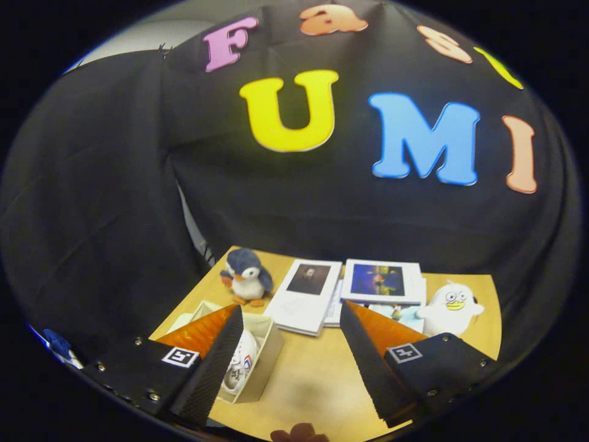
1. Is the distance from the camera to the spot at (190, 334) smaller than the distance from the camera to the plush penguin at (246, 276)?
yes
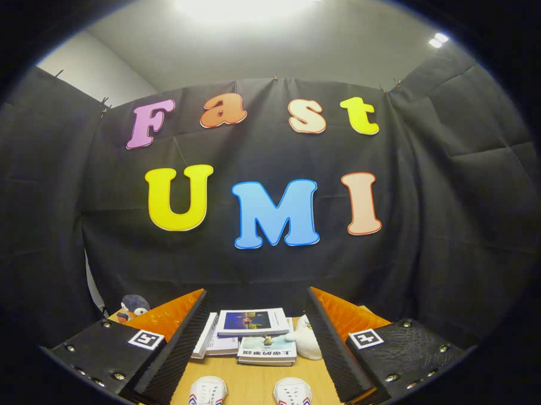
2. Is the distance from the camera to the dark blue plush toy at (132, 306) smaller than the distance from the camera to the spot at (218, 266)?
yes
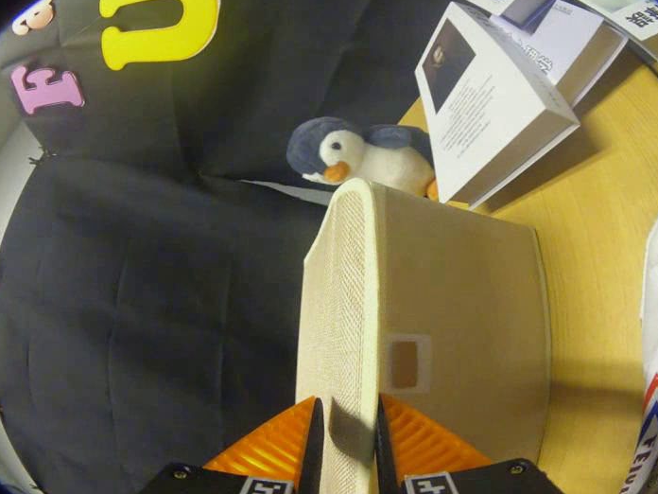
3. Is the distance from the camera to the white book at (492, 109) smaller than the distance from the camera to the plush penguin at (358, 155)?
yes
